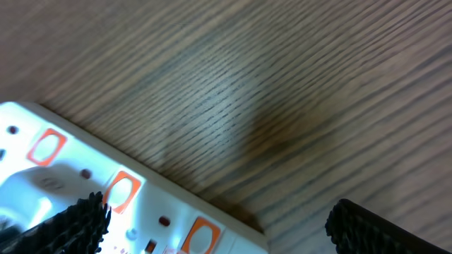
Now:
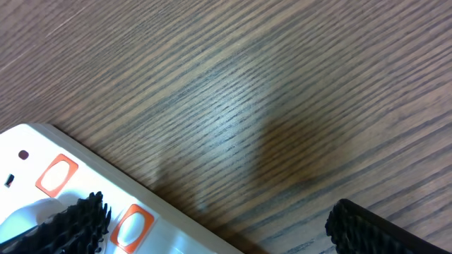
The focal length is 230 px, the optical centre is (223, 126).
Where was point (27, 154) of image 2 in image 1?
[16, 129]
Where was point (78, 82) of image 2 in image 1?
[62, 61]
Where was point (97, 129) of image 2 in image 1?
[83, 106]
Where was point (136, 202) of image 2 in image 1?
[124, 169]
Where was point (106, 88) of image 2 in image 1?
[90, 67]
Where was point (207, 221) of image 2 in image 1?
[191, 186]
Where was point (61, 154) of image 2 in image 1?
[49, 129]
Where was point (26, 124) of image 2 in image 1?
[13, 103]
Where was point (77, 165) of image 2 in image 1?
[66, 138]
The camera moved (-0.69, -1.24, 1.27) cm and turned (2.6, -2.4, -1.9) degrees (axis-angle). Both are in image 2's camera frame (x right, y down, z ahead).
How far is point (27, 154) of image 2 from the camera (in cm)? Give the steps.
In image 1: (16, 129)
Lens distortion: small
Corrected for the turn = (16, 129) rotated by (-2.6, 2.4, 1.9) degrees = (32, 133)
Parallax in y = 133 - 154 = -21 px
Pixels from centre = 133 - 126 = 7 px
Depth = (focal length × move down - pixels from centre × move ahead) / parallax = (230 × (-1.24) - 7 × 1.27) / (-21) = (-285.2 - 8.89) / (-21) = -294.09 / (-21) = 14.0 cm
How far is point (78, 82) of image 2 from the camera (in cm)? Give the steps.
In image 1: (62, 61)
Lens distortion: small
Corrected for the turn = (62, 61) rotated by (-2.6, 2.4, 1.9) degrees = (80, 69)
Parallax in y = 69 - 82 = -13 px
Pixels from centre = 69 - 126 = -57 px
Depth = (focal length × move down - pixels from centre × move ahead) / parallax = (230 × (-1.24) - (-57) × 1.27) / (-13) = (-285.2 - (-72.39)) / (-13) = -212.81 / (-13) = 16.4 cm
